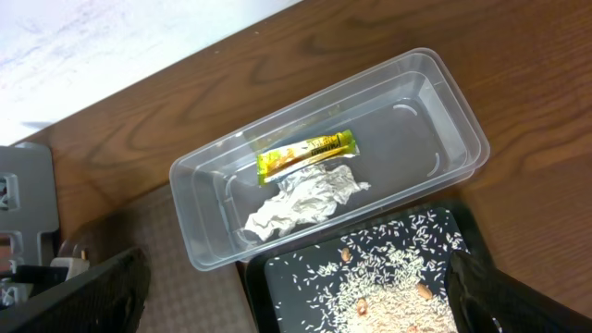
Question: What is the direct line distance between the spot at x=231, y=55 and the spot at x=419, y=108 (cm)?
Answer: roughly 29.9 centimetres

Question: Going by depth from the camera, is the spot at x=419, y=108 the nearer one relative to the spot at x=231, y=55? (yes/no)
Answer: yes

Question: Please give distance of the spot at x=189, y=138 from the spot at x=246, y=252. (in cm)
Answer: roughly 22.1 centimetres

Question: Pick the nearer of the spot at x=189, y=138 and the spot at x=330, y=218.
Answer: the spot at x=330, y=218

